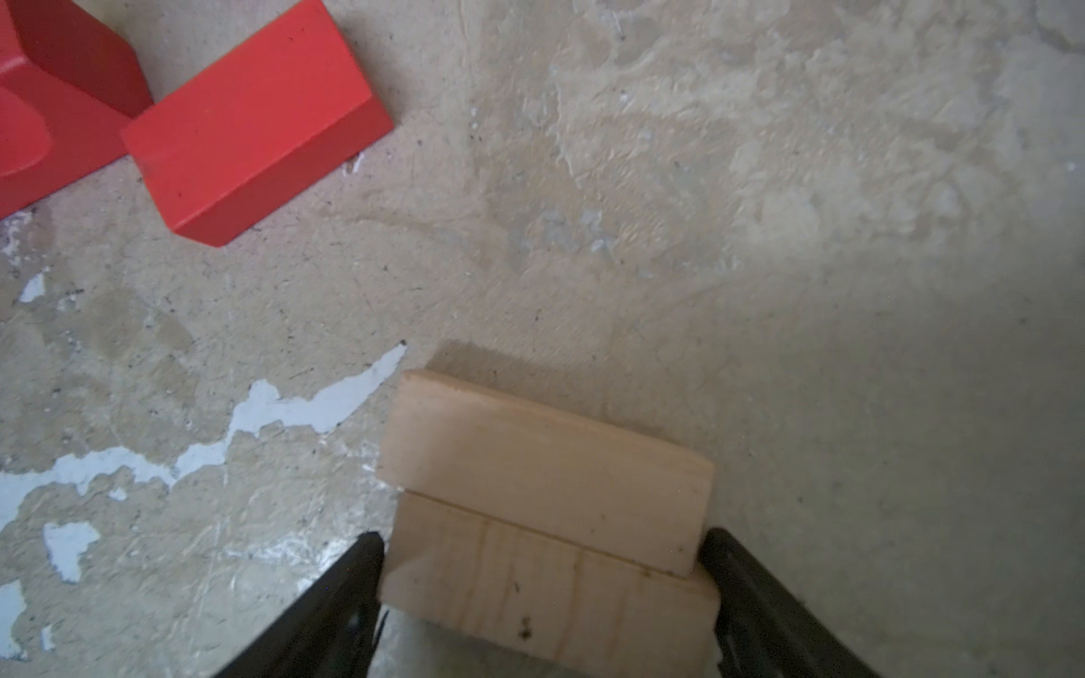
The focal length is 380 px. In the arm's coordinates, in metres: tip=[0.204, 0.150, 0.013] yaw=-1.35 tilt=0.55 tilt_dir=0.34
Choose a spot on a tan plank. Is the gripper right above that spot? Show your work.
Tan plank: pixel (567, 603)
Where the gripper would land: (536, 555)
Offset right in the picture ≈ 0.007 m
Offset up in the picture ≈ -0.004 m
Picture right, in the arm's axes = (cos(yaw), sin(yaw)) = (cos(-1.35), sin(-1.35)) = (0.219, -0.976)
Picture up, in the arm's axes = (-sin(yaw), cos(yaw)) = (0.976, 0.219)
Move = offset right × picture right + offset up × picture up = 0.007 × (0.219, -0.976) + (-0.004) × (0.976, 0.219) = (-0.002, -0.008) m
New position = tip + move = (0.204, 0.150) + (-0.002, -0.008) = (0.202, 0.142) m
Length of the move = √((-0.002)² + (-0.008)²) = 0.008 m
Lined up (within 0.02 m)? 0.008 < 0.02, so yes
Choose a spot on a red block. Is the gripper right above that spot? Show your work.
Red block: pixel (280, 109)
Where the gripper would land: (536, 555)
Offset right in the picture ≈ -0.063 m
Offset up in the picture ≈ 0.104 m
Picture right, in the arm's axes = (cos(yaw), sin(yaw)) = (cos(-1.35), sin(-1.35)) = (0.219, -0.976)
Picture up, in the arm's axes = (-sin(yaw), cos(yaw)) = (0.976, 0.219)
Move = offset right × picture right + offset up × picture up = -0.063 × (0.219, -0.976) + 0.104 × (0.976, 0.219) = (0.088, 0.084) m
New position = tip + move = (0.204, 0.150) + (0.088, 0.084) = (0.292, 0.234) m
Length of the move = √(0.088² + 0.084²) = 0.122 m
Lined up (within 0.02 m)? 0.122 ≥ 0.02, so no
